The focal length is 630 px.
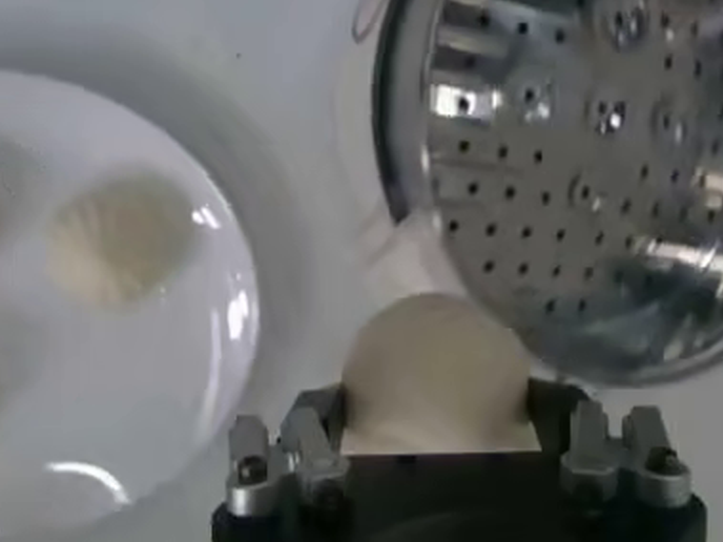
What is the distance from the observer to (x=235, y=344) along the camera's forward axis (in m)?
0.477

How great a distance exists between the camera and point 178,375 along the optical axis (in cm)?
47.9

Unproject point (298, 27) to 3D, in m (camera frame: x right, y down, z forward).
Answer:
(-0.044, -0.175, 0.457)

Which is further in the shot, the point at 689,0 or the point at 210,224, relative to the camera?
the point at 210,224

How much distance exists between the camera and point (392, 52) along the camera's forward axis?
32.0 centimetres

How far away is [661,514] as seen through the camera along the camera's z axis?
14.1cm

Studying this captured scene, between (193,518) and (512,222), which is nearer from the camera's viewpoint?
(512,222)

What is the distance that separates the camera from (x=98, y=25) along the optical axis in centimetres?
42.4

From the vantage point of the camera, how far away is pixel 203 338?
1.562 feet

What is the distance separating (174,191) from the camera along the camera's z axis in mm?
446

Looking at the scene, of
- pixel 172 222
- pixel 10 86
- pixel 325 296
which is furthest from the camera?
pixel 325 296

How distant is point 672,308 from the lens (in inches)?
15.33

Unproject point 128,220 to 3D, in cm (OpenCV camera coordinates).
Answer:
(-15.7, -3.5, 44.7)

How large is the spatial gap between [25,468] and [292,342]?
20.2cm

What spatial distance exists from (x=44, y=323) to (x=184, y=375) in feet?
0.321

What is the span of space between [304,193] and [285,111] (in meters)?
0.062

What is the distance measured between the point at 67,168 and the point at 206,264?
0.107m

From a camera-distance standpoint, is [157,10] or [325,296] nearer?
[157,10]

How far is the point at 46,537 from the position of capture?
486 millimetres

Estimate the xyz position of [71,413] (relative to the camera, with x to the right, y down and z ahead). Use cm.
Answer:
(-20.2, 10.0, 46.8)

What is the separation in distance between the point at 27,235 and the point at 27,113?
0.258 ft

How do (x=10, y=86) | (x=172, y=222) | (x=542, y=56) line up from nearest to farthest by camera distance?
(x=542, y=56) → (x=10, y=86) → (x=172, y=222)

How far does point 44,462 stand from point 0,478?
0.028 metres
